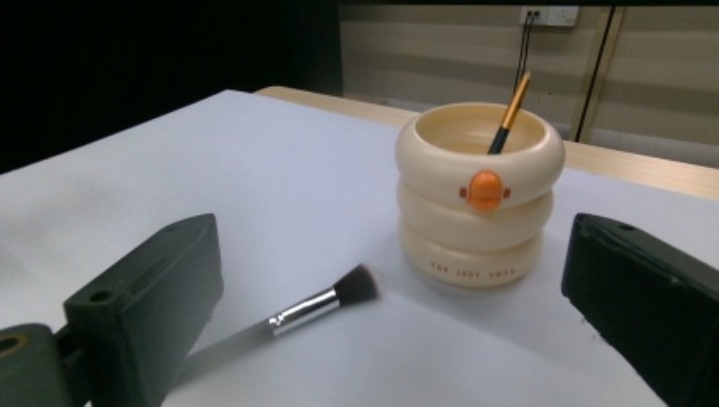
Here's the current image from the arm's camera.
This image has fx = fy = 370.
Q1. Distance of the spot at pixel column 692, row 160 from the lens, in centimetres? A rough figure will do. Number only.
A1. 122

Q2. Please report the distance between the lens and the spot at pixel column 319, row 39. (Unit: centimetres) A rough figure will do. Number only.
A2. 128

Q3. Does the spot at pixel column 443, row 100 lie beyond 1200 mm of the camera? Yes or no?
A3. Yes

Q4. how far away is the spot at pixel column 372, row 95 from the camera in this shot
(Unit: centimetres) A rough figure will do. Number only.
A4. 179

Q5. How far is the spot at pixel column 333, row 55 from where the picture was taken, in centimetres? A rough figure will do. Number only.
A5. 136

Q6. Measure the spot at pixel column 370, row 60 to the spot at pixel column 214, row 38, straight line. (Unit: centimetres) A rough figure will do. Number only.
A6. 87

